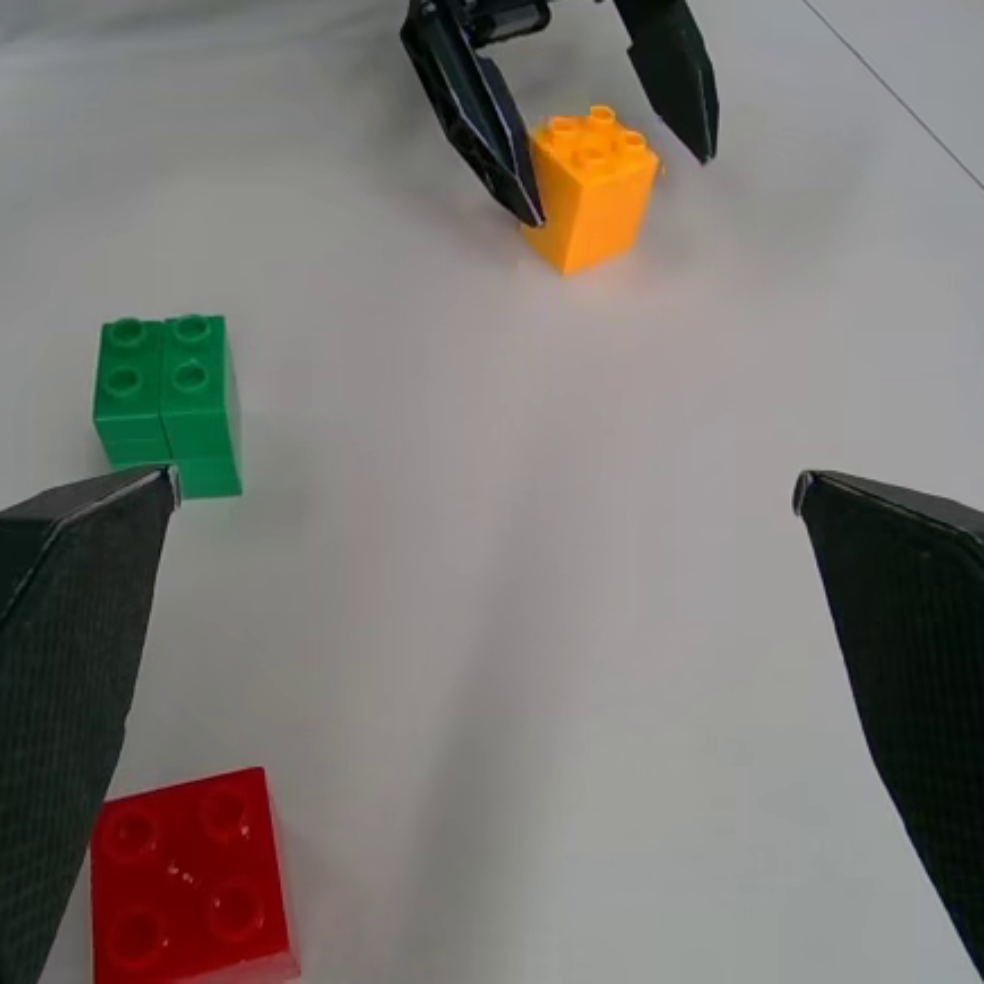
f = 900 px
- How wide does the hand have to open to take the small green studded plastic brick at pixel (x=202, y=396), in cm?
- 1.7 centimeters
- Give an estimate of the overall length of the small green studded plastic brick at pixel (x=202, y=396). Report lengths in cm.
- 4.6 centimeters
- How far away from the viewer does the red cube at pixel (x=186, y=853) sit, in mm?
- 149 millimeters
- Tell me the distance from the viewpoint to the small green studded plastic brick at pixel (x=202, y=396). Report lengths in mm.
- 207 millimeters
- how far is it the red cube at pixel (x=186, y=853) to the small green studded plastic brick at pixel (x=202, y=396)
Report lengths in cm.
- 9.9 centimeters
